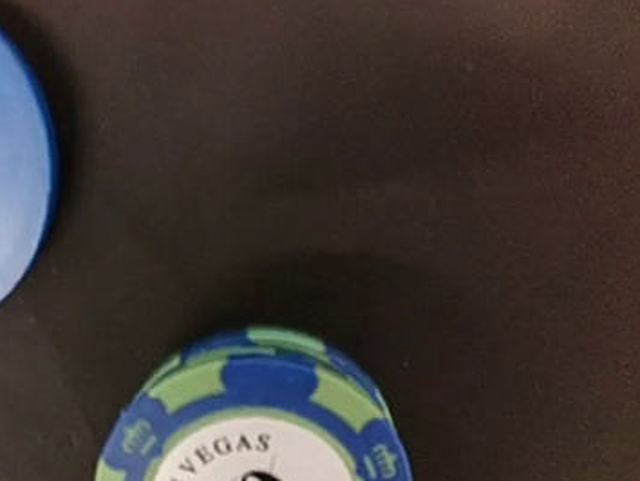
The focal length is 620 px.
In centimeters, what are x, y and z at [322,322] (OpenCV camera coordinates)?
(0.0, 1.1, 8.1)

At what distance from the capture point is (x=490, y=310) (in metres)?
0.083

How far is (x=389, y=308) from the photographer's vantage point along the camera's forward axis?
82mm

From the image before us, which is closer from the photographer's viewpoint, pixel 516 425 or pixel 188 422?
pixel 188 422

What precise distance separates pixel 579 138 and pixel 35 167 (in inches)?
2.84

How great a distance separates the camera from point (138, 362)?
0.080 m

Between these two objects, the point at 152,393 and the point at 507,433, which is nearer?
the point at 152,393

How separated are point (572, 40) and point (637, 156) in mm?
19

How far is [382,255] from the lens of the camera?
0.081 m

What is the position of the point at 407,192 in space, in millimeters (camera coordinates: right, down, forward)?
(11, -6, 80)

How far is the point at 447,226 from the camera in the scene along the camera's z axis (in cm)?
8.1

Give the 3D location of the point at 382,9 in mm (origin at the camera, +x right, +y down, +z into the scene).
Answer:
(8, -30, 76)

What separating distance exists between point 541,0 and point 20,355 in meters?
0.088

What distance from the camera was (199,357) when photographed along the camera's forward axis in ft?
0.211

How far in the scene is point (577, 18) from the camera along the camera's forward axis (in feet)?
0.255

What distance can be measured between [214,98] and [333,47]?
0.054ft

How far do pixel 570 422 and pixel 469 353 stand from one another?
0.070 feet

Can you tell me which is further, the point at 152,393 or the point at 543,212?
the point at 543,212

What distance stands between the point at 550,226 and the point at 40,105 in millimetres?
69

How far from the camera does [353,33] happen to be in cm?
7.6

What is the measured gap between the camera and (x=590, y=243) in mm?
83
